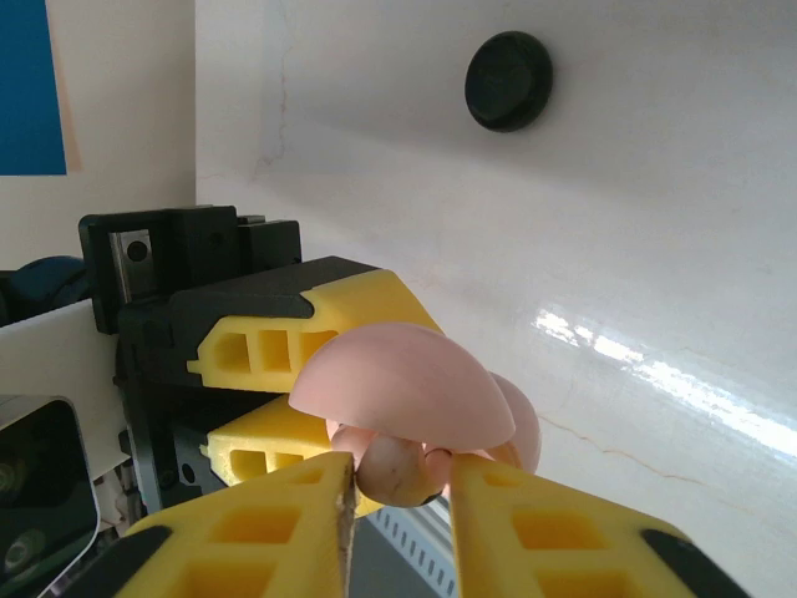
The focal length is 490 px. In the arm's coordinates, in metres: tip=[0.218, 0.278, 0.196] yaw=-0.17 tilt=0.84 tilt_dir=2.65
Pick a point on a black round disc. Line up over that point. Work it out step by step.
Black round disc: at (511, 71)
Going straight down, the gripper lands at: (403, 474)
Error right in the picture ≈ -0.094 m, ignoring height (the point only appears right of the landing spot because of the viewpoint)
Error up in the picture ≈ 0.111 m
Picture right, in the arm's axes = (cos(yaw), sin(yaw)) = (cos(-0.17), sin(-0.17)) = (0.986, -0.169)
Picture up, in the arm's axes = (-sin(yaw), cos(yaw)) = (0.169, 0.986)
Move = error right * picture right + error up * picture up = -0.094 * (0.986, -0.169) + 0.111 * (0.169, 0.986) = (-0.074, 0.125) m
Target = tip + move = (0.218, 0.278) + (-0.074, 0.125) = (0.144, 0.403) m
Length of the move = sqrt((-0.074)^2 + 0.125^2) = 0.145 m
Lined up already (within 0.02 m)? 0.145 >= 0.02, so no
